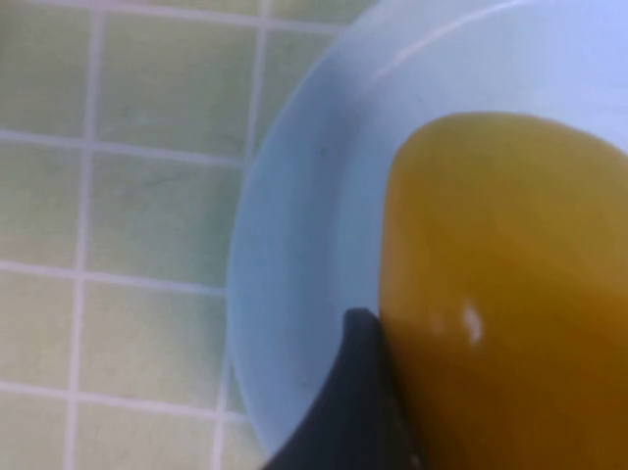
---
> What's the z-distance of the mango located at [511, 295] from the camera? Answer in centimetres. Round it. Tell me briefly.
Depth: 10 centimetres.
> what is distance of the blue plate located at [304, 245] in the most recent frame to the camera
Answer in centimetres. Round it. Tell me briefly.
17 centimetres or so.
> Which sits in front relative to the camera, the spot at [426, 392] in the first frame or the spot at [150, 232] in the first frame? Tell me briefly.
The spot at [426, 392] in the first frame is closer to the camera.
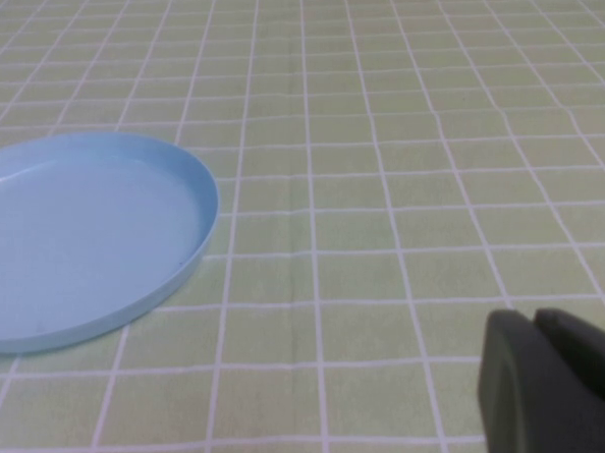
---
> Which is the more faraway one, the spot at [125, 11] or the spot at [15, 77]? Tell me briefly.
Probably the spot at [125, 11].
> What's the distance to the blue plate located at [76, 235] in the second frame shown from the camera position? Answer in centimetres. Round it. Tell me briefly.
Its depth is about 35 centimetres.
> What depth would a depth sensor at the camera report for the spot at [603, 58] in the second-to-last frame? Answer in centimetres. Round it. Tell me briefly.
17 centimetres.
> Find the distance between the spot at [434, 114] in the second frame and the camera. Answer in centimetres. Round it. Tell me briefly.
It's 46 centimetres away.
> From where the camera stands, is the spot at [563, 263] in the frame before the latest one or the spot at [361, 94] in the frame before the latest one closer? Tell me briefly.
The spot at [563, 263] in the frame before the latest one sits closer.
